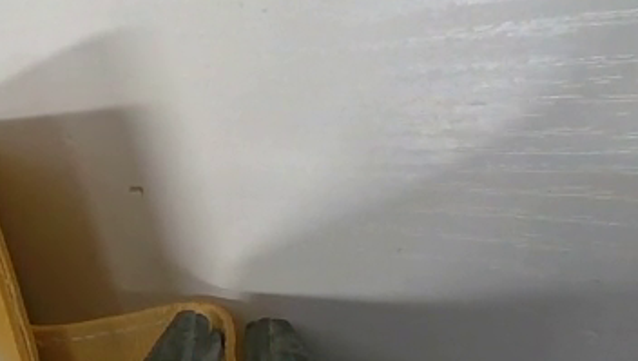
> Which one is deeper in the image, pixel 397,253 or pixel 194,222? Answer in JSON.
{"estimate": "pixel 194,222"}
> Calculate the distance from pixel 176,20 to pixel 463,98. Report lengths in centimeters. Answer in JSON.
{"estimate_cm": 5.6}
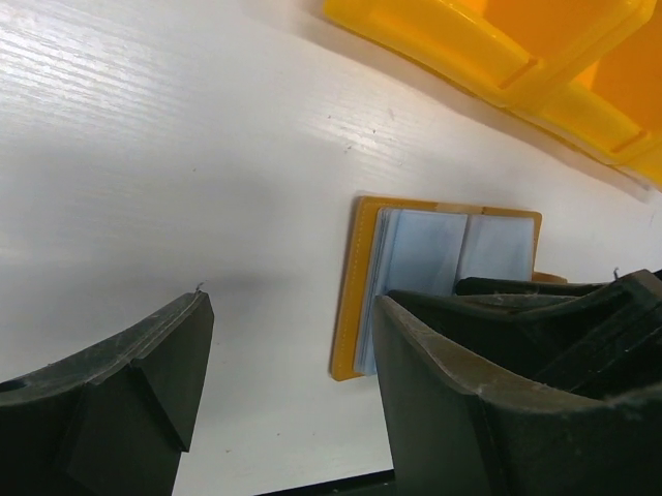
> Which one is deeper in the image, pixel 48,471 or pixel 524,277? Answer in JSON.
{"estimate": "pixel 524,277"}
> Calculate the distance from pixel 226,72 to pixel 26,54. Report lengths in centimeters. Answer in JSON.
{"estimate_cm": 7.2}
